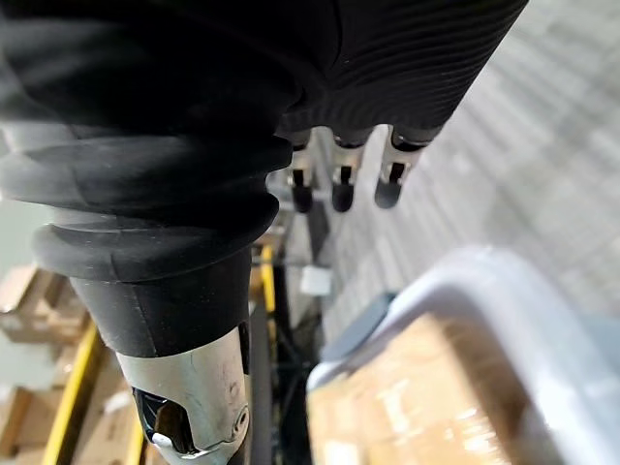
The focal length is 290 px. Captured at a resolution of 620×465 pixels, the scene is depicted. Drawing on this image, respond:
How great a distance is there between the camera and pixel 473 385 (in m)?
0.175

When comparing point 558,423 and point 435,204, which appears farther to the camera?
point 435,204

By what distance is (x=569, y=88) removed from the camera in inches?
22.22

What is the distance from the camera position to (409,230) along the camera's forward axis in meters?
0.976

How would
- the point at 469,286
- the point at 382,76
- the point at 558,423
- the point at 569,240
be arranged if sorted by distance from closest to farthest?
the point at 382,76 < the point at 558,423 < the point at 469,286 < the point at 569,240

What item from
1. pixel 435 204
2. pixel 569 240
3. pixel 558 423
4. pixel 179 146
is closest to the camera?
pixel 179 146

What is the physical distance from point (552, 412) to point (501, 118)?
0.782 meters

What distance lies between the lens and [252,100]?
5.3 centimetres

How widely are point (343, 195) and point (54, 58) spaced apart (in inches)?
5.13

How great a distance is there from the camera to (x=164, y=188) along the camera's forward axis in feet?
0.165

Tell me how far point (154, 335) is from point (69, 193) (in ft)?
0.112

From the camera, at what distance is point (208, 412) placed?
0.079 meters

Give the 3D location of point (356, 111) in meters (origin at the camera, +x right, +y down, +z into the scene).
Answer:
(0.016, -0.039, 0.084)

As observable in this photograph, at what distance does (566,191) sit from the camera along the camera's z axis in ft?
1.836

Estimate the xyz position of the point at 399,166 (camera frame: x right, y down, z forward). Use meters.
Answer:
(0.048, -0.038, 0.141)

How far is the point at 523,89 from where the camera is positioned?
0.653 m

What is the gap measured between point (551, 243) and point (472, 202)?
21.7 centimetres

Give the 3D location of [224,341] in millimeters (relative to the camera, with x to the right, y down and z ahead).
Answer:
(-20, 25, 74)

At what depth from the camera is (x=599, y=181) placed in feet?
1.674

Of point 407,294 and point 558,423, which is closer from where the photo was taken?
point 558,423

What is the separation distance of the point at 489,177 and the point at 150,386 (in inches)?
33.27

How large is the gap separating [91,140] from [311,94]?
0.146ft

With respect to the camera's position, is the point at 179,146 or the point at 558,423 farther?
the point at 558,423
